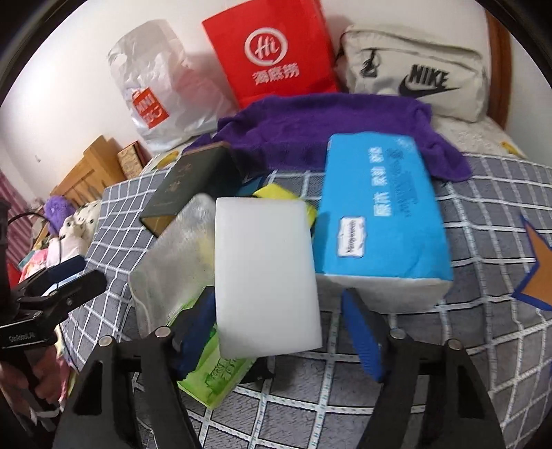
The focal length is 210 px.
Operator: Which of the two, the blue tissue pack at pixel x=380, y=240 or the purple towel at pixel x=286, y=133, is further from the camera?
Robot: the purple towel
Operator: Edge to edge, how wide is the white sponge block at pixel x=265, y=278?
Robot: approx. 5.0 cm
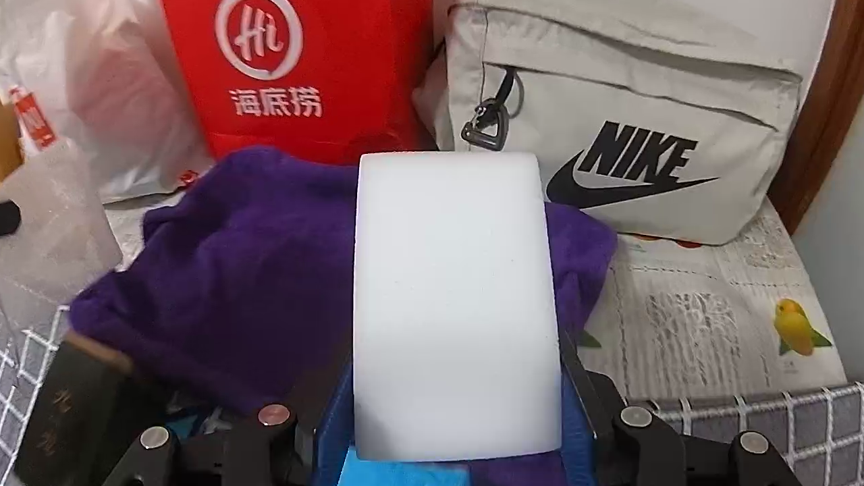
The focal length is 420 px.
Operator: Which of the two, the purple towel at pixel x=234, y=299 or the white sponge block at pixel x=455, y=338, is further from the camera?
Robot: the purple towel
